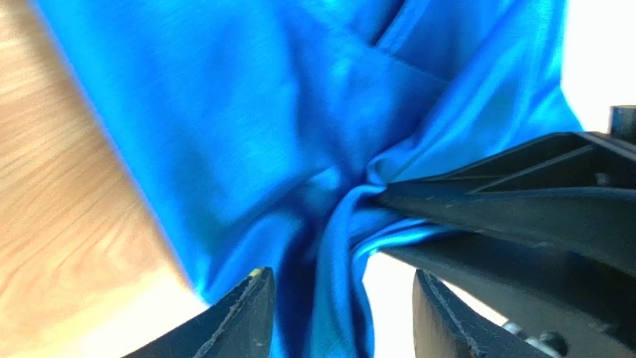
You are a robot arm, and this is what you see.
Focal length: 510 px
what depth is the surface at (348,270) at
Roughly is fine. That's 171 mm.
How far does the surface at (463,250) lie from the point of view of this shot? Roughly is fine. It's roughly 173 mm from the lens.
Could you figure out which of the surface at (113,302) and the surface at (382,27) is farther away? Farther: the surface at (382,27)
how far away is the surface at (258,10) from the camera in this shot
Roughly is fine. Its depth is about 153 mm.
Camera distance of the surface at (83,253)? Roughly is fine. Close to 140 mm.
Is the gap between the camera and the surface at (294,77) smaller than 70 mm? no
